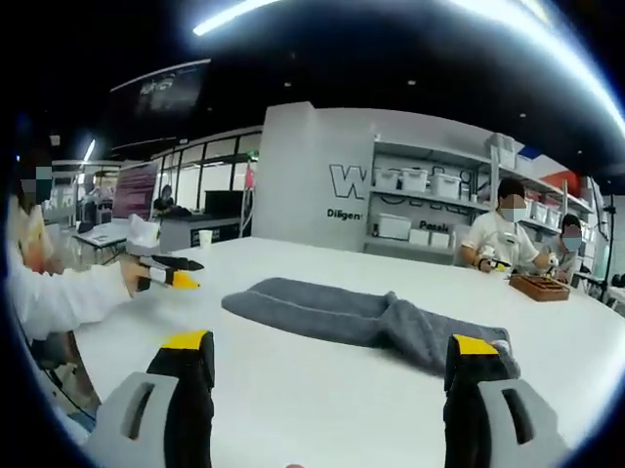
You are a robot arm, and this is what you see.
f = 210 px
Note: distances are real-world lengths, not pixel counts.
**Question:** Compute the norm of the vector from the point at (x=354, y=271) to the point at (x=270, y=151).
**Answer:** Approx. 2.70 metres.

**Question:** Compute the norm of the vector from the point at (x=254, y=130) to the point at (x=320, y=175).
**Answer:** Approx. 1.95 metres.

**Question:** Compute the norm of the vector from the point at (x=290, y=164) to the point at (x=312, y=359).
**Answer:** Approx. 2.92 metres.

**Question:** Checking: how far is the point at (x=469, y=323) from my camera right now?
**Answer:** Approx. 0.39 metres.

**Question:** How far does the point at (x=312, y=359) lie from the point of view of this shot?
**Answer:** Approx. 0.29 metres.

